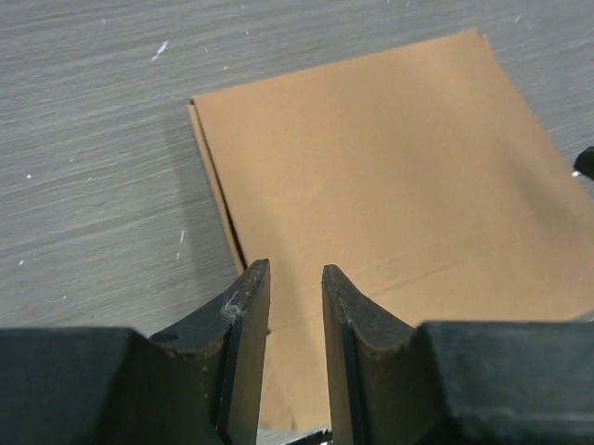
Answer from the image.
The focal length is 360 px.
Straight-line distance, the surface at (362, 228) to the surface at (86, 262): 9 inches.
The surface at (135, 214) sits 12 inches from the camera.
The surface at (78, 267) is at a depth of 12 inches.
Comparing the surface at (362, 228) and the surface at (121, 291), the more distant object is the surface at (121, 291).
The estimated depth of the surface at (349, 135) from the camera is 11 inches.
The range from the camera to the surface at (454, 221) is 10 inches.
From the viewpoint of this photo, the surface at (86, 262) is 12 inches away.
The distance from the surface at (135, 214) to the surface at (349, 135) is 8 inches.
